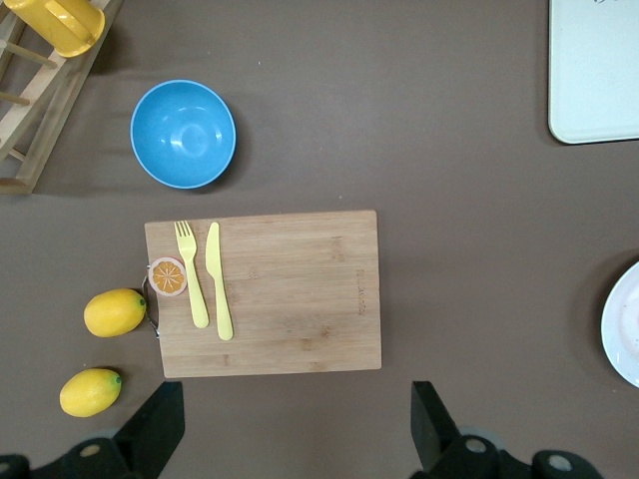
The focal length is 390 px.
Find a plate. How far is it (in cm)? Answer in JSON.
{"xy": [620, 321], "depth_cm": 55.6}
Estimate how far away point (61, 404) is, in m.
0.552
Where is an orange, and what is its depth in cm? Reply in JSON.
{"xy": [167, 274], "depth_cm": 55.7}
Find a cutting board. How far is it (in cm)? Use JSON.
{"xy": [301, 271], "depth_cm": 55.7}
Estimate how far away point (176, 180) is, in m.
0.515
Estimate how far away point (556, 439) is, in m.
0.603
